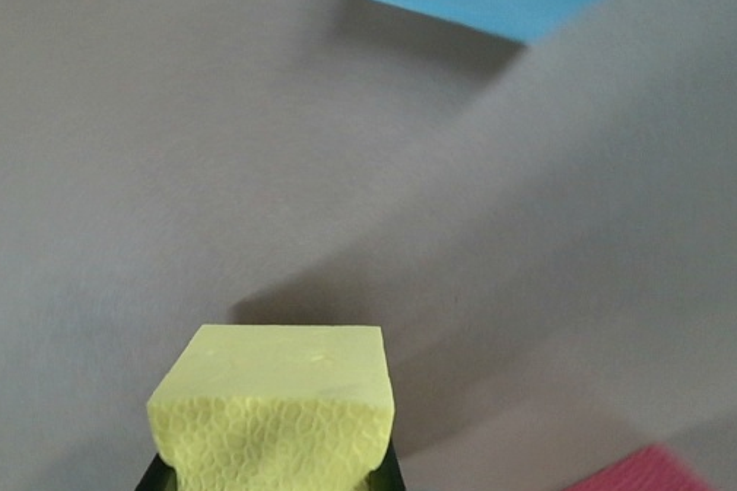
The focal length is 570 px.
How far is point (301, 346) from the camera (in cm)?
16.8
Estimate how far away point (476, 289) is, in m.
0.199
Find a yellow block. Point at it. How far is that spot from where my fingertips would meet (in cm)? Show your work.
Where the fingertips would meet: at (277, 462), depth ≈ 16.4 cm
Yellow block: at (270, 415), depth ≈ 13.1 cm
Ahead = object depth - fingertip depth = 13.1 - 16.4 = -3.3 cm
Right of the fingertips ≈ 0.1 cm
Down from the fingertips ≈ -2.3 cm
Total distance = sqrt(ahead^2 + right^2 + down^2) = sqrt((-3.3)^2 + 0.1^2 + (-2.3)^2) = 4.0 cm
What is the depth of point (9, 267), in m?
0.209
